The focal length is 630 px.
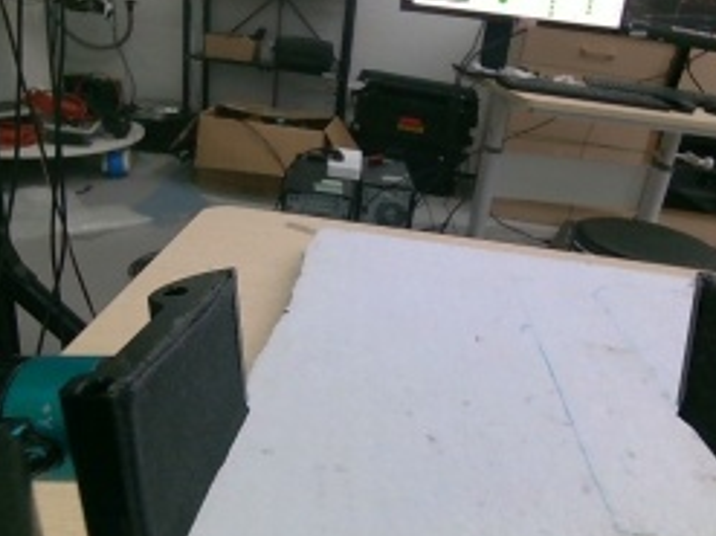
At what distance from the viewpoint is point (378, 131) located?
273.4 cm

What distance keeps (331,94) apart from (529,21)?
160.7 centimetres

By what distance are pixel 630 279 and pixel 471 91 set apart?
2.324 metres

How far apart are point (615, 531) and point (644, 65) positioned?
263.5cm

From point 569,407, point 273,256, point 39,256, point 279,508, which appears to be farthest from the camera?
point 39,256

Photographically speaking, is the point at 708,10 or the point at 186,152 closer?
the point at 708,10

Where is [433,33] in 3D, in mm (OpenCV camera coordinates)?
(369, -1135, 3042)

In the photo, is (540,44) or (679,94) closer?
(679,94)

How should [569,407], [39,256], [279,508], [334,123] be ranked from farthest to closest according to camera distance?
[334,123], [39,256], [569,407], [279,508]

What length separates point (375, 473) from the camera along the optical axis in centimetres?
22.1

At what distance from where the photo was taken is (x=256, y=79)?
3.174 metres

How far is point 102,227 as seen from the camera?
215.5cm

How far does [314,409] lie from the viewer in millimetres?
253

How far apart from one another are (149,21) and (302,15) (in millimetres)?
721

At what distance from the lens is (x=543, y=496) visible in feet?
0.708

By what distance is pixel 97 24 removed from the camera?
3.033 m

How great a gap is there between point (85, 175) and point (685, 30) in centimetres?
223.6

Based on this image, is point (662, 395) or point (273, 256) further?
point (273, 256)

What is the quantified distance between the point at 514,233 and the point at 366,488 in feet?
7.748

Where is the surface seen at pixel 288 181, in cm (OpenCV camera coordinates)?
(-17.8, -22.6, 166.5)

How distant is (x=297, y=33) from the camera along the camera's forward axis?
3154 mm

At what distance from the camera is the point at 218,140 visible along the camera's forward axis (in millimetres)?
2510

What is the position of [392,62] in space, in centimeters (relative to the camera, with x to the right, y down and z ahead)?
(17.6, -100.9, 309.8)
